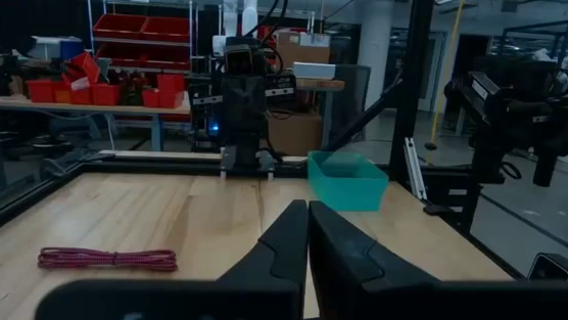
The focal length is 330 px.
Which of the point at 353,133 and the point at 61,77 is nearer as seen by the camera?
the point at 353,133

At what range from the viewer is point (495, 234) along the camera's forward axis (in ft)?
9.06

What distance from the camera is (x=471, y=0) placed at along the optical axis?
193.65 inches

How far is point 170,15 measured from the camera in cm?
395.9

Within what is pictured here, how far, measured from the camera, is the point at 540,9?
4888 millimetres

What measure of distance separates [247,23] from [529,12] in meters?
5.00

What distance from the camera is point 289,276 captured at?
60 mm

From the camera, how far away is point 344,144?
844mm

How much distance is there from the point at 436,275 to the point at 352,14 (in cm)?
503.2

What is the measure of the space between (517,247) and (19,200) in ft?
10.11

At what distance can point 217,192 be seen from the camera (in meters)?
0.70

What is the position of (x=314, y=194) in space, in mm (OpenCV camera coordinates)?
(65, 75, 714)

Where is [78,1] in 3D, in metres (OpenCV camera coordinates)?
(-2.640, -2.030, 4.197)

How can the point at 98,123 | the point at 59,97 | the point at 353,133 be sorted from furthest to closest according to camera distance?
the point at 98,123
the point at 59,97
the point at 353,133

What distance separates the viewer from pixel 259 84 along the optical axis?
569 millimetres

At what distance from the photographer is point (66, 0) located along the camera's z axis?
4.20 m

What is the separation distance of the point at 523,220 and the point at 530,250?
25.70 inches

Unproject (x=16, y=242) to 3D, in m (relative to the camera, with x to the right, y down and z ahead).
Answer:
(-0.386, 0.120, 0.470)

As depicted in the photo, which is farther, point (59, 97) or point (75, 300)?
point (59, 97)

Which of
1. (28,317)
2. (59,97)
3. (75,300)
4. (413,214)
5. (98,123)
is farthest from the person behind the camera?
(98,123)

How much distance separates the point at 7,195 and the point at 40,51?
176.5cm

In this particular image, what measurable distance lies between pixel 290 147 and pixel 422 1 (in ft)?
6.90

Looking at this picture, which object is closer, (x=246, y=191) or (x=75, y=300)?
(x=75, y=300)
